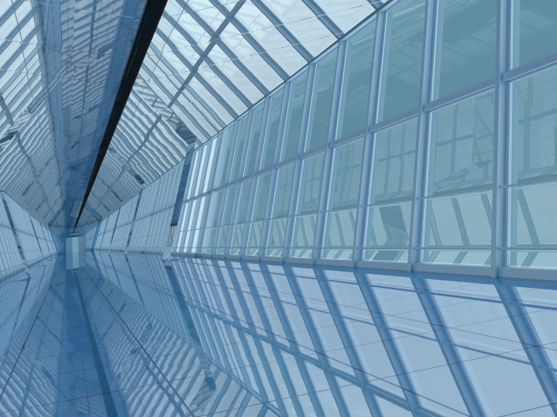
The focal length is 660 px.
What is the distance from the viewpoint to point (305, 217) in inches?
1237

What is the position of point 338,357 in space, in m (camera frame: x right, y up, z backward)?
(0.38, -0.89, -4.70)

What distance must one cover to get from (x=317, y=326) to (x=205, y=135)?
2037 centimetres

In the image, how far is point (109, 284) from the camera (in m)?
15.4

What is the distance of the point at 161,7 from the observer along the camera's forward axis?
27.1 feet

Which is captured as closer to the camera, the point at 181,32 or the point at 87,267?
the point at 181,32

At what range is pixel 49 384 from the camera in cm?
502

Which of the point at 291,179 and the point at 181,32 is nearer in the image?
the point at 181,32

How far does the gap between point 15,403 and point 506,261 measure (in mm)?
5359

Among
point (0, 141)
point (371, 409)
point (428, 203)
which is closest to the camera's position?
point (371, 409)

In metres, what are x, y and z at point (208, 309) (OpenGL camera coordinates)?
(-0.81, -1.09, -8.24)

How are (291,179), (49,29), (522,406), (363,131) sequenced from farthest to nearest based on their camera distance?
(291,179) → (363,131) → (49,29) → (522,406)

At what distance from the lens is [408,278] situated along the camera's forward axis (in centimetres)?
895

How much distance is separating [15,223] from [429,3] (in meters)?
39.0

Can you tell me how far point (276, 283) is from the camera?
1050 cm

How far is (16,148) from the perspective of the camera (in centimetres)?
2144

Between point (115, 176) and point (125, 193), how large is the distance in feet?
60.9

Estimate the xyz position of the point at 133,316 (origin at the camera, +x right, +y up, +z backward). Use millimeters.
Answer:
(-1726, -1202, -8566)

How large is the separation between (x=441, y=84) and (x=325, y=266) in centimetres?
3068

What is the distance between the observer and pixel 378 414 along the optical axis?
3359 mm

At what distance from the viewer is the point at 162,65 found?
11188mm

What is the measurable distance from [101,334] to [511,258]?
37.5 meters
